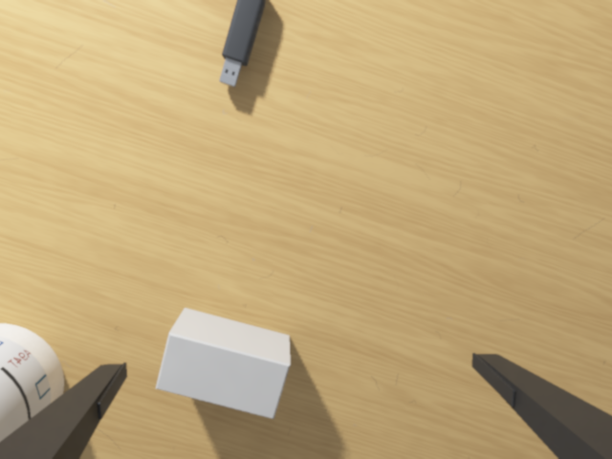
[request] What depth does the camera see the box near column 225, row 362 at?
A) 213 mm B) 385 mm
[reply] A)
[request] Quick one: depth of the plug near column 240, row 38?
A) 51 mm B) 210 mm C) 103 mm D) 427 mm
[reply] B)
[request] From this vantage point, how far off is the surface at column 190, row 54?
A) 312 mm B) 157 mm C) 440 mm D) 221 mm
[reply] D)
